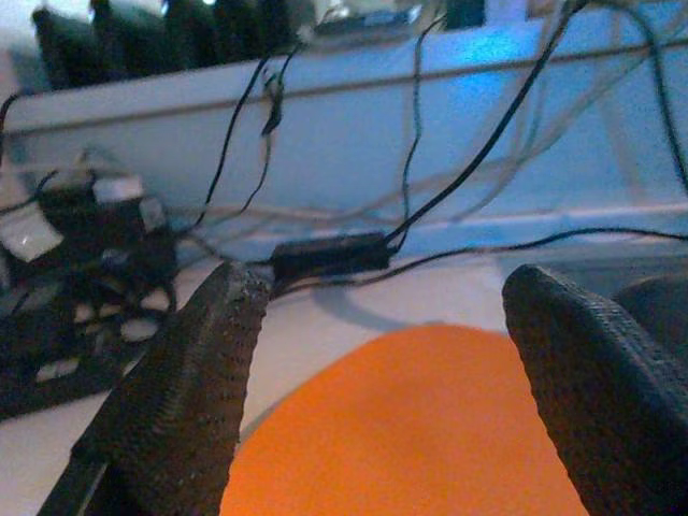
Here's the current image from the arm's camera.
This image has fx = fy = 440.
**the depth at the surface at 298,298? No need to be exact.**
around 17 inches

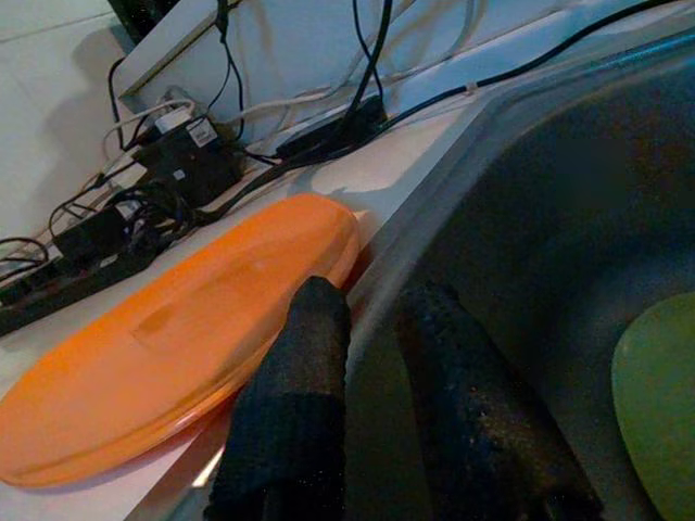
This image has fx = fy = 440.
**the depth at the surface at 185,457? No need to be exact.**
around 6 inches

